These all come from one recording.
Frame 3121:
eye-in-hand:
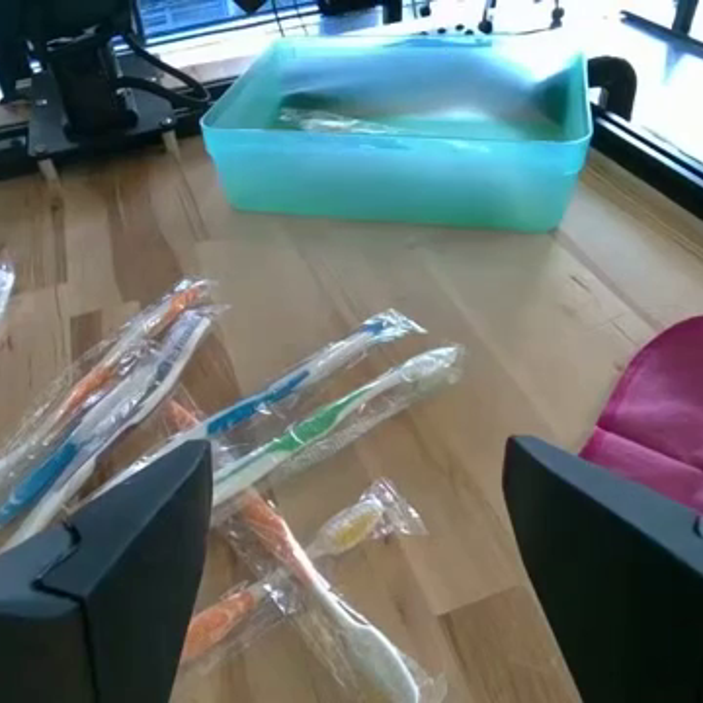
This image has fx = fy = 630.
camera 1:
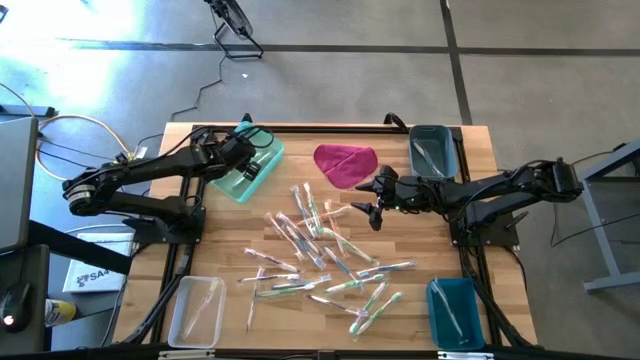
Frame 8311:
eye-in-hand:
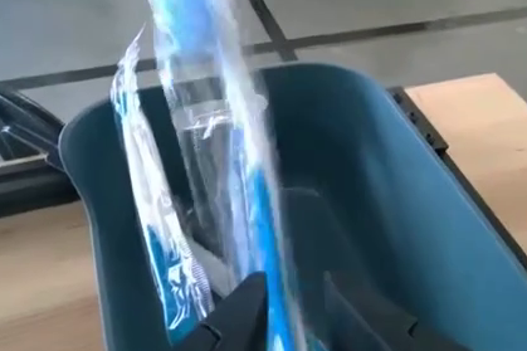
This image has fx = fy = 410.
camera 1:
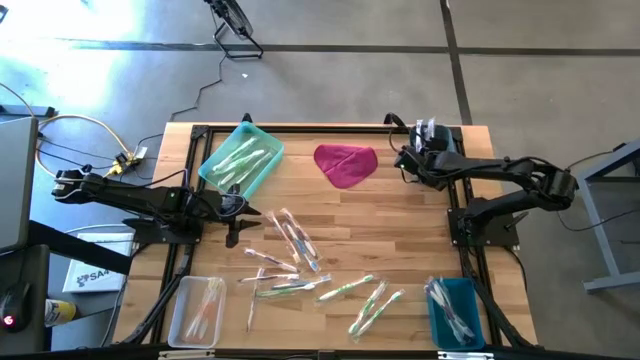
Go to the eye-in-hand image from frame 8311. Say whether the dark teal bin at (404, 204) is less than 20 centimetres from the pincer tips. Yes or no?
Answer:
yes
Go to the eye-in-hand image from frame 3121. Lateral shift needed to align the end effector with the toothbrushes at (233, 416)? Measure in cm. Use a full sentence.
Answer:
The side-to-side move that centers the gripper on the toothbrushes at (233, 416) is 4.9 centimetres to the left.
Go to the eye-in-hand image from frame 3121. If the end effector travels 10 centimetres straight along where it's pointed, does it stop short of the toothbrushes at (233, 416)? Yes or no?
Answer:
yes
